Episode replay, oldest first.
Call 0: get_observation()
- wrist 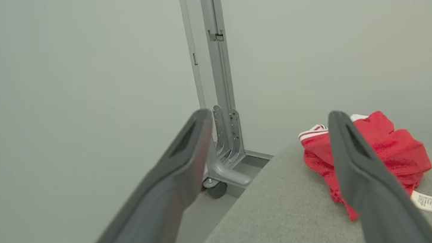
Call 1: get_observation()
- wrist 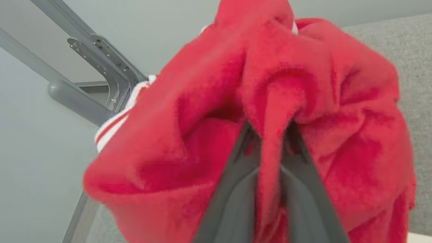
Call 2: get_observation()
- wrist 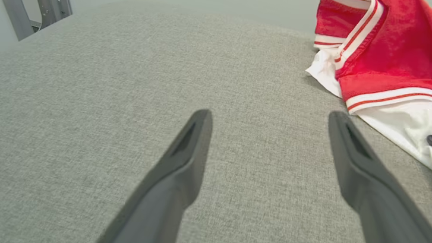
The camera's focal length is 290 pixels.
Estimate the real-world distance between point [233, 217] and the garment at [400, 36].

approx. 9.0 in

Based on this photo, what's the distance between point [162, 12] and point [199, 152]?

approx. 15.0 in

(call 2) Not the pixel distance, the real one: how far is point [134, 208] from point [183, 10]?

approx. 16.4 in

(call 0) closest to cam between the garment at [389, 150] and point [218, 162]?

the garment at [389, 150]

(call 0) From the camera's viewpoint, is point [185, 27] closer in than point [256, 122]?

yes

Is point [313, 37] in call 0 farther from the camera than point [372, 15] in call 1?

yes

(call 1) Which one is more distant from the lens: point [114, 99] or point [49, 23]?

point [114, 99]

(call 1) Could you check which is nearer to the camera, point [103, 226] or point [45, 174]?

point [103, 226]

